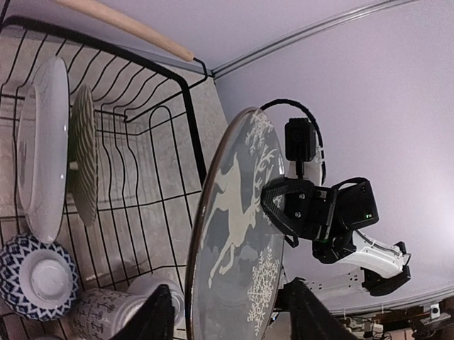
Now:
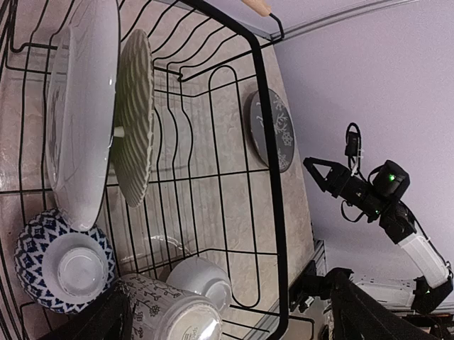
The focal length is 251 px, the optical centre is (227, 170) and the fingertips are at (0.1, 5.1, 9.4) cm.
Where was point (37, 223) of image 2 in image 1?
[14, 243]
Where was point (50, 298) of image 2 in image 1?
[26, 304]
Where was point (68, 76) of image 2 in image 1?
[37, 123]
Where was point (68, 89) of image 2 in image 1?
[37, 133]
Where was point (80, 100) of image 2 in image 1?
[46, 142]
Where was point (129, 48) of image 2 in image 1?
[78, 100]
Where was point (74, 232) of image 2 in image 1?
[44, 248]
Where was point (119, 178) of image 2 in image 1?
[77, 205]
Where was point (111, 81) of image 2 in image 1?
[65, 127]
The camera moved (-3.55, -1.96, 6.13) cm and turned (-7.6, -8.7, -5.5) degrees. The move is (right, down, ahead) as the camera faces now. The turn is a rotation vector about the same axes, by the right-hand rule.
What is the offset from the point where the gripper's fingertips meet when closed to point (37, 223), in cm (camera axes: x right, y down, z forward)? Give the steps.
In image 1: (14, 243)
Lens distortion: too large to triangulate
Depth ≈ 18.7 cm
Right of the camera ≈ -18.0 cm
Down from the camera ≈ 5.0 cm
From the fingertips = (right, down, depth) − fingertips = (-18.0, 5.0, 18.7) − (0.1, 5.1, 9.4) = (-18.1, -0.1, 9.3) cm
Between the fingers? no
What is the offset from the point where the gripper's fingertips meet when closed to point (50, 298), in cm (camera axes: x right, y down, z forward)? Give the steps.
In image 1: (26, 304)
Lens distortion: too large to triangulate
Depth ≈ 16.6 cm
Right of the camera ≈ -16.1 cm
Down from the camera ≈ 11.6 cm
From the fingertips = (right, down, depth) − fingertips = (-16.1, 11.6, 16.6) − (0.1, 5.1, 9.4) = (-16.2, 6.5, 7.2) cm
Between the fingers? no
